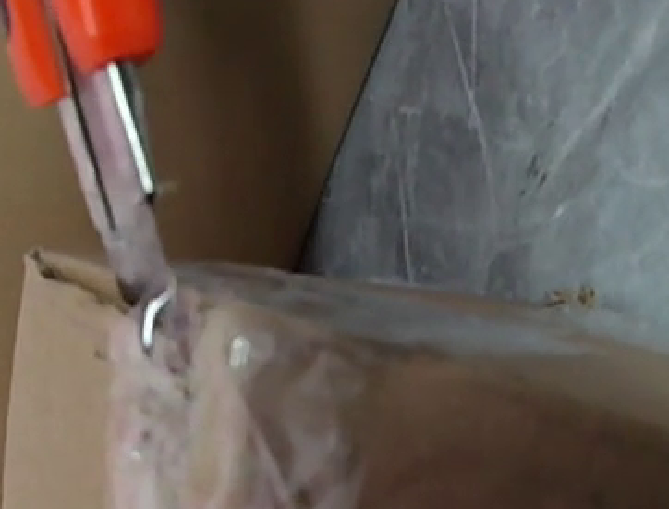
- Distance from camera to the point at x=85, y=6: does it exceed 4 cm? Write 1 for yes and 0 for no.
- 1
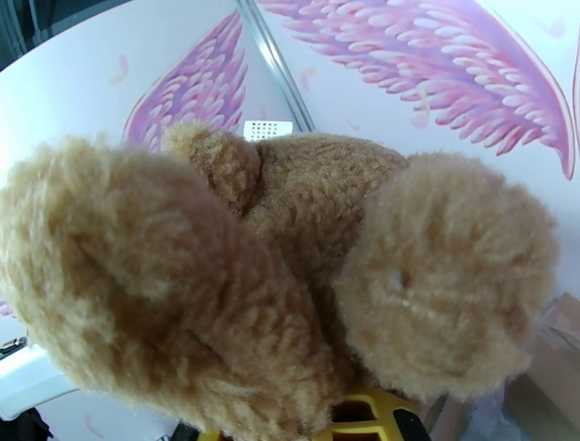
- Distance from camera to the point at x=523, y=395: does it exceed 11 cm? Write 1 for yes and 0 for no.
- 1
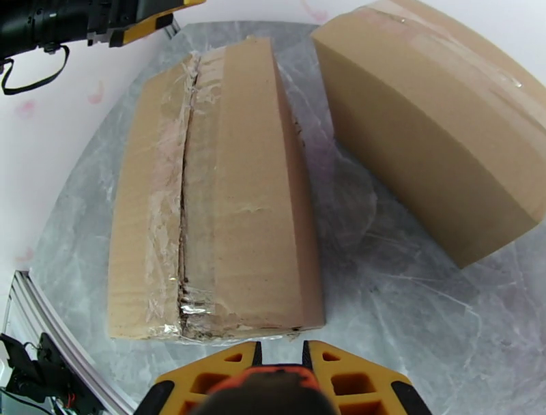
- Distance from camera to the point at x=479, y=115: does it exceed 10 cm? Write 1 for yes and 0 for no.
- 1
